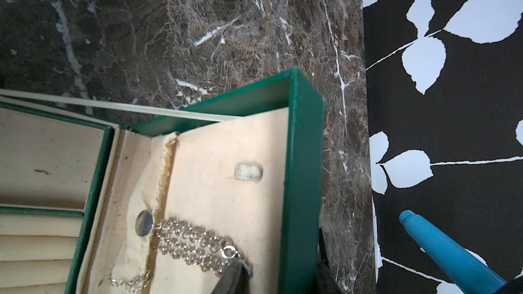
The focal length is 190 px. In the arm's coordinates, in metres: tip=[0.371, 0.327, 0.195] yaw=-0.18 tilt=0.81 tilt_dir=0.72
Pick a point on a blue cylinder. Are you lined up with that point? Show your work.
Blue cylinder: at (477, 281)
Going straight down, the gripper lands at: (275, 270)
Offset right in the image ≈ 0.196 m
Offset up in the image ≈ -0.037 m
Image right, in the arm's axes = (cos(yaw), sin(yaw)) = (cos(-0.18), sin(-0.18)) = (0.984, -0.179)
Image up, in the arm's axes = (-sin(yaw), cos(yaw)) = (0.179, 0.984)
Move = offset right × image right + offset up × image up = 0.196 × (0.984, -0.179) + (-0.037) × (0.179, 0.984) = (0.186, -0.071) m
New position = tip + move = (0.371, 0.327) + (0.186, -0.071) = (0.557, 0.256) m
Length of the move = √(0.186² + (-0.071)²) = 0.199 m
Lined up (within 0.02 m)? 0.199 ≥ 0.02, so no
